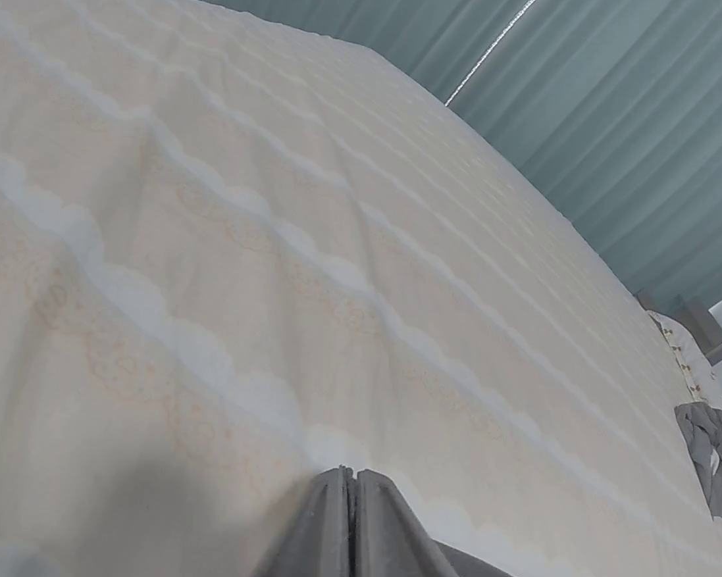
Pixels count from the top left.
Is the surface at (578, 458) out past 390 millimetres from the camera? No
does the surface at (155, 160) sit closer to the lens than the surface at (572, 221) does Yes
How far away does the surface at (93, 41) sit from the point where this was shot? 178 millimetres
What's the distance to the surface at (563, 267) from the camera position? 508 millimetres
